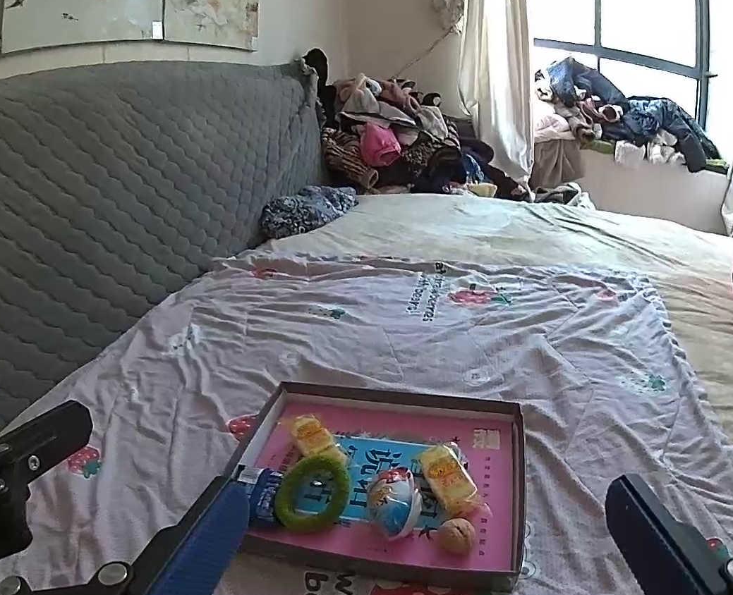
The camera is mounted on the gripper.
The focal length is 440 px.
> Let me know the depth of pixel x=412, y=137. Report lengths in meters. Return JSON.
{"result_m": 1.85}
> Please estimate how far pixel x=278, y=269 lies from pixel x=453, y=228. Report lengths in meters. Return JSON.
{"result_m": 0.54}
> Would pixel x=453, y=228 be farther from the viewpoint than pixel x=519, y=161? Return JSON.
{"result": false}
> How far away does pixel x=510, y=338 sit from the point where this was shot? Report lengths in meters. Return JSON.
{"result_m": 0.62}
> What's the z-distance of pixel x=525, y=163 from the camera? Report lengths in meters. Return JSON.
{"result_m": 2.24}
